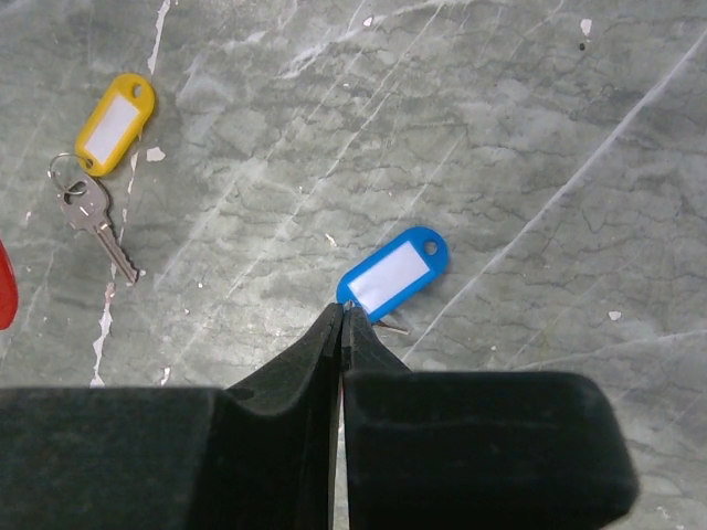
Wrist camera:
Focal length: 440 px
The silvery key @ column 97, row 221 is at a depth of 0.195 m.
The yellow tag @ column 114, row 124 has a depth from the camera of 0.185 m.
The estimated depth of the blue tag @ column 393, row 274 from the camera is 0.171 m.
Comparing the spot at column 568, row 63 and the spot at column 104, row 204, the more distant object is the spot at column 104, row 204.
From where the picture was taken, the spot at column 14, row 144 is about 0.198 m away.
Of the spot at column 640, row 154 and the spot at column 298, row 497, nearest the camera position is the spot at column 298, row 497.
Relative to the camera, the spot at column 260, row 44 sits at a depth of 0.173 m.
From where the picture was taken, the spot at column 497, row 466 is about 0.030 m away.
